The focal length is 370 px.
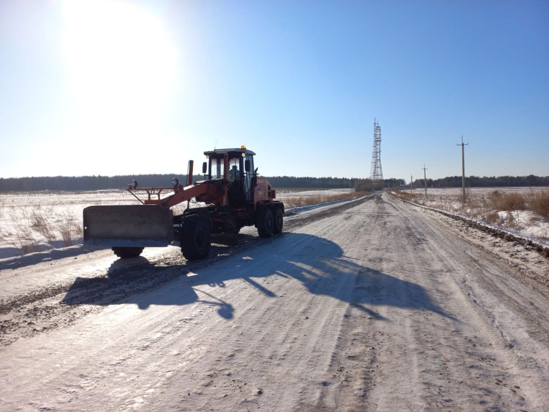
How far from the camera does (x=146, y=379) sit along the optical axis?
329 cm

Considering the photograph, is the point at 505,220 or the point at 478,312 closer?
the point at 478,312

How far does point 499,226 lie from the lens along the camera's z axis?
48.4ft

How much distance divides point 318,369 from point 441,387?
106 centimetres

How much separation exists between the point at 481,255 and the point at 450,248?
1.07m

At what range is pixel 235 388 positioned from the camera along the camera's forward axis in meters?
3.16

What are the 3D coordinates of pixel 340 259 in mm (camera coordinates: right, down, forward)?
(1571, 1277, 8781)

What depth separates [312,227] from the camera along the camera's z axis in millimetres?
16203

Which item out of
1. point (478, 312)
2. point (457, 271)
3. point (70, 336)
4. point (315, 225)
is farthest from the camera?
point (315, 225)

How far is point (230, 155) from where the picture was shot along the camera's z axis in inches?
480

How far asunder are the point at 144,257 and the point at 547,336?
826 cm

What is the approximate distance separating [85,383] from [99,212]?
6095 millimetres

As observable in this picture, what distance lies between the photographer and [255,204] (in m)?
13.1

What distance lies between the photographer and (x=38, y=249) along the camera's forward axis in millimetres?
10141

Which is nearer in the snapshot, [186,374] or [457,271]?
[186,374]

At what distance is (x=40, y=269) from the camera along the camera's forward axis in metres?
7.89

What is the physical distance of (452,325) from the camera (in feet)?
15.1

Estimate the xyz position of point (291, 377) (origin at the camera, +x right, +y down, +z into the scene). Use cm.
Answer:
(15, 154, 333)

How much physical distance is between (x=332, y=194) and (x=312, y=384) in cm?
7216

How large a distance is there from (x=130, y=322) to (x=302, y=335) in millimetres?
2203

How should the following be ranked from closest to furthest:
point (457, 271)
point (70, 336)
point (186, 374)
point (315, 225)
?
point (186, 374) < point (70, 336) < point (457, 271) < point (315, 225)

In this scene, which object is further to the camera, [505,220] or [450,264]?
[505,220]

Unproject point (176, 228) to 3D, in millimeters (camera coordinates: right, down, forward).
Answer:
(-2386, 535, 8977)
